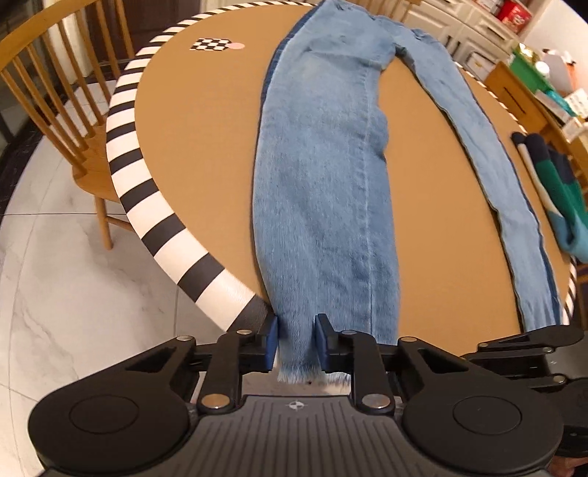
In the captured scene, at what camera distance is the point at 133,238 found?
93.2 cm

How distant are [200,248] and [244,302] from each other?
0.05 m

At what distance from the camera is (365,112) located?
0.886 ft

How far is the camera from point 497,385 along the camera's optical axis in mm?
56

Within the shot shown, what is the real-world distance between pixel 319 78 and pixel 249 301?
0.28 meters

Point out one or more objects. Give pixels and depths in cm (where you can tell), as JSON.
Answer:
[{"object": "round tabletop", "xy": [206, 154], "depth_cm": 21.8}, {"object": "chair", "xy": [55, 110]}]

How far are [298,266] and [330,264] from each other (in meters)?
0.02

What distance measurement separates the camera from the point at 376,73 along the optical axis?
0.33 meters

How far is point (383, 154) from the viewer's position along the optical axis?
25.5 cm

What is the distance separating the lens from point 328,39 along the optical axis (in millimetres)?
351

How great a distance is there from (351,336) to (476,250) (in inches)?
8.79

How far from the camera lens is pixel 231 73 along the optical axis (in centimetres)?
27.5

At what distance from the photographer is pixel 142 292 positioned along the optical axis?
86.2 cm

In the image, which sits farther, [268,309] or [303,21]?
[303,21]

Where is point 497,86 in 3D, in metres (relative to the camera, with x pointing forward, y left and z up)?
(0.849, -0.956, 0.799)

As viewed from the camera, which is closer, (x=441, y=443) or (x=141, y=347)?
(x=441, y=443)

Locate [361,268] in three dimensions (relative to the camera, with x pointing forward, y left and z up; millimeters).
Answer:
(186, -44, -11)

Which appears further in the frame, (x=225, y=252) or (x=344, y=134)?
(x=344, y=134)
